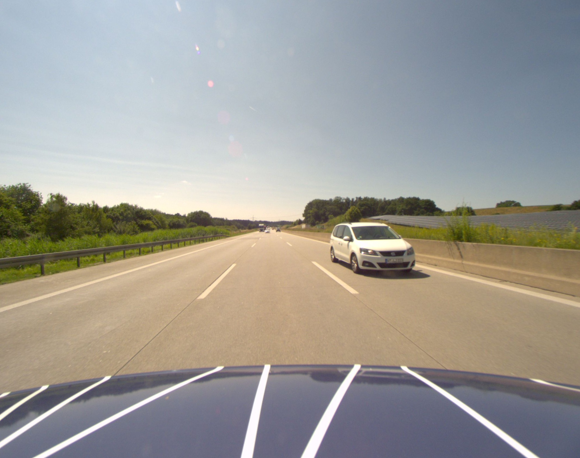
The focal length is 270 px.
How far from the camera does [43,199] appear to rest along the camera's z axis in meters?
40.2

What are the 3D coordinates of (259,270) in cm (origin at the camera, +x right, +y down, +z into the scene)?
(-132, 167, 1073)

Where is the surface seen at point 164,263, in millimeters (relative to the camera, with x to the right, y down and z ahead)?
(-6615, 1804, 13232)

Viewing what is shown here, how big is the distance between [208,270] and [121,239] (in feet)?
51.8

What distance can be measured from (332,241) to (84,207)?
46.5 metres

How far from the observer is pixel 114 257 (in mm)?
16560

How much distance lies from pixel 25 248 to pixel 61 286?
8374mm

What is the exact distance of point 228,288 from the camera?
7.50 metres

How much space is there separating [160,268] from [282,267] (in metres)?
5.47

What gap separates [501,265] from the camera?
770 cm

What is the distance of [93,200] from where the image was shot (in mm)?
42373

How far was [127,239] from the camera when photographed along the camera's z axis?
2232 cm

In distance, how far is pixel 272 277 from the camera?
29.6 ft

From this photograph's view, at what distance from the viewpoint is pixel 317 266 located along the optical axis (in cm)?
1145

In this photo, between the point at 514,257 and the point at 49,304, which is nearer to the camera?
the point at 49,304

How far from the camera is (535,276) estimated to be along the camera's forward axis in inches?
267

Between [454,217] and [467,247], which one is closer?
[467,247]

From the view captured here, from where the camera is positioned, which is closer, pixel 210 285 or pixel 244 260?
pixel 210 285

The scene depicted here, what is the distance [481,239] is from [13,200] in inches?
1903

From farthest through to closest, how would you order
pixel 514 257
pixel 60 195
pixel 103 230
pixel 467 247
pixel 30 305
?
1. pixel 103 230
2. pixel 60 195
3. pixel 467 247
4. pixel 514 257
5. pixel 30 305

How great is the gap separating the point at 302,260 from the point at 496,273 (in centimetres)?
781

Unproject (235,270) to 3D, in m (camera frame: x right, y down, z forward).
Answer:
(-2.33, 1.70, 10.77)

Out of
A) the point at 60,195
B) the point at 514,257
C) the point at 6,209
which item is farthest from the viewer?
the point at 60,195
